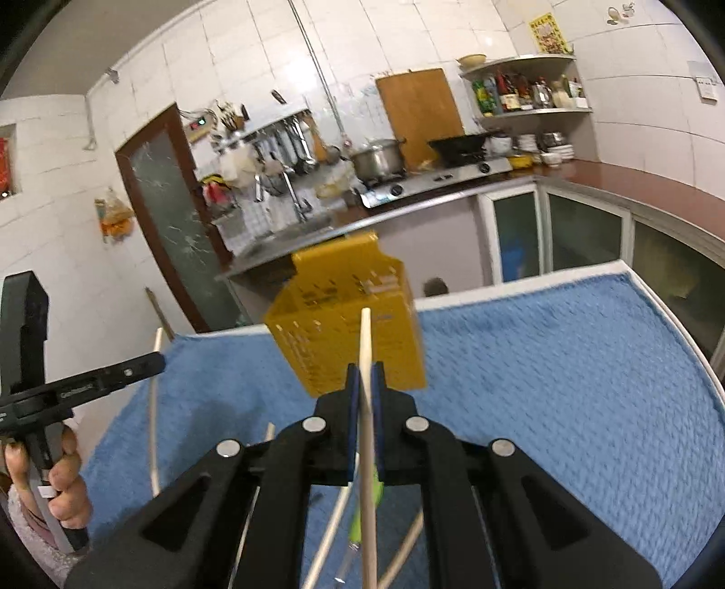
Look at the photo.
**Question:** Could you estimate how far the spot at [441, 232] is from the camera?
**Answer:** approx. 1177 mm

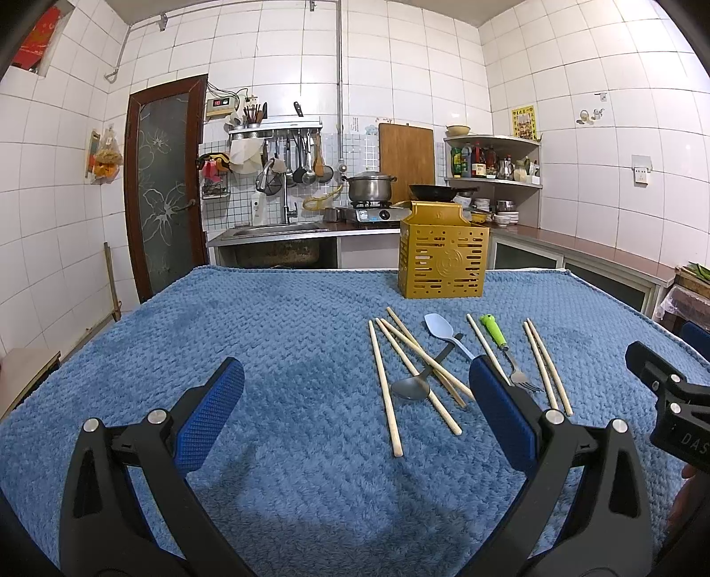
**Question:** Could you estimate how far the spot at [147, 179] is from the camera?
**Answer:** approx. 1409 mm

